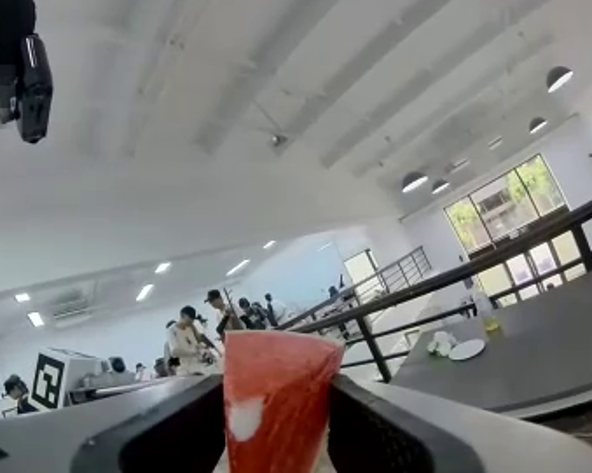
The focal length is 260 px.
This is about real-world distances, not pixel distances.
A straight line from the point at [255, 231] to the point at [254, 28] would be 2.5 m long.
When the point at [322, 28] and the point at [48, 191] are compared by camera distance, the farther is the point at [322, 28].
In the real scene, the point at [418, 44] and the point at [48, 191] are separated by 5.1 m, point to point.
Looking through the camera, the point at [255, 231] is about 3.7 m away.
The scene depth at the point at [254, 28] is 2.3 m.
